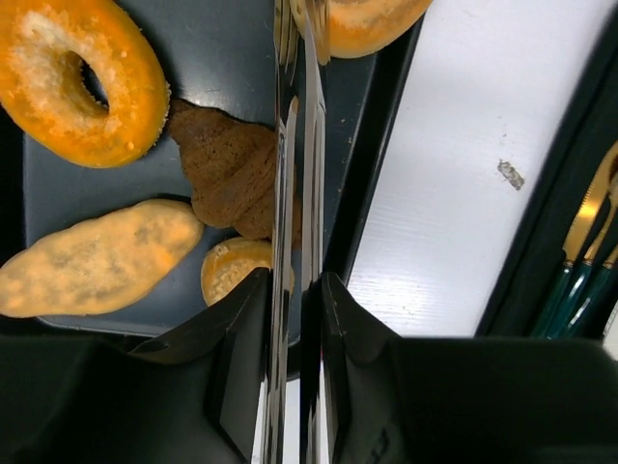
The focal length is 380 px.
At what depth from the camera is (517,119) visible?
28.1 cm

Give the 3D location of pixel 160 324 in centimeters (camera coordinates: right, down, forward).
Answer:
(-11.4, 6.8, 29.1)

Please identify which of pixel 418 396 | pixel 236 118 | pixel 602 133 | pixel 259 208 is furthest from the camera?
pixel 602 133

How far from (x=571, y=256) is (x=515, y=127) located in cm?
12.7

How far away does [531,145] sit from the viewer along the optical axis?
0.290 m

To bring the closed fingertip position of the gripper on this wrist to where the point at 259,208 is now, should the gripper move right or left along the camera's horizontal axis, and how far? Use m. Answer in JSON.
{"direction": "left", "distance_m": 0.024}

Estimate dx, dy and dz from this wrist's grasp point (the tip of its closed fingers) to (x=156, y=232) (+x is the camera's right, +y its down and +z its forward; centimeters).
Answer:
(-8.8, -1.9, 8.5)

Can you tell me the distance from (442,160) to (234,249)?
166 millimetres

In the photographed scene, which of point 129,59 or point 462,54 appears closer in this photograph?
point 129,59

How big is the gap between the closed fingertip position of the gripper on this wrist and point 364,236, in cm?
15.4

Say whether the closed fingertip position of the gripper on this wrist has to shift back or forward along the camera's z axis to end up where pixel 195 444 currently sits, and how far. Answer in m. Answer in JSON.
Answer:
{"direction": "back", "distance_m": 0.084}

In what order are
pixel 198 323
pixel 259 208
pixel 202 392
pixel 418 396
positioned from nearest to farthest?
pixel 418 396 → pixel 202 392 → pixel 198 323 → pixel 259 208

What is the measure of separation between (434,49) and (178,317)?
26.7 centimetres

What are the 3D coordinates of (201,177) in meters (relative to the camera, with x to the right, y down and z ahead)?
(-0.062, -0.034, 0.219)

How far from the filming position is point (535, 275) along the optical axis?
0.325 m

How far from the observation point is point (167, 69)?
23.1 cm

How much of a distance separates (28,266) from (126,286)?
0.179 feet

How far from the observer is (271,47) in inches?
9.28

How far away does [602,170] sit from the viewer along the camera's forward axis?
29.8 cm

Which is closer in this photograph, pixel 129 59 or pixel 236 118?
pixel 129 59

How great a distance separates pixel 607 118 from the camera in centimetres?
28.1

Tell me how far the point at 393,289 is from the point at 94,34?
26.2 centimetres

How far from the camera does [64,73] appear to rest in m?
0.197

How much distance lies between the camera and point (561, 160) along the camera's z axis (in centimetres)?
28.7

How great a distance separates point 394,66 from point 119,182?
0.195 meters

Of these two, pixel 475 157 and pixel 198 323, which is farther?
pixel 475 157

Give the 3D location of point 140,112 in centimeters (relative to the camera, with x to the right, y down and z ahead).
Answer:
(-9.0, -6.6, 20.1)
